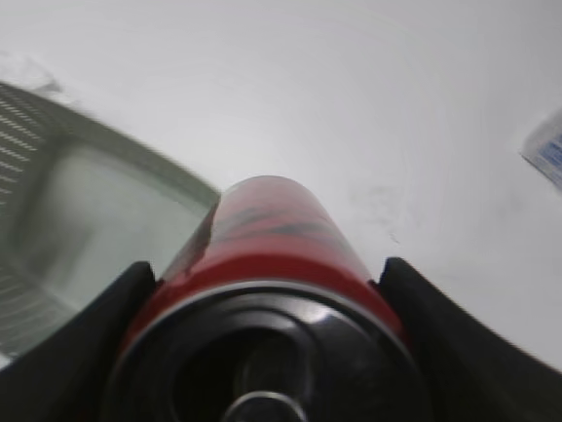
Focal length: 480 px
Locate the basket and estimate the distance from the camera (centimeters). Return JSON.

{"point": [18, 149], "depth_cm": 39.1}

What distance separates point [544, 213] from the camera? Measure in centimeters. Return JSON.

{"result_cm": 40.5}

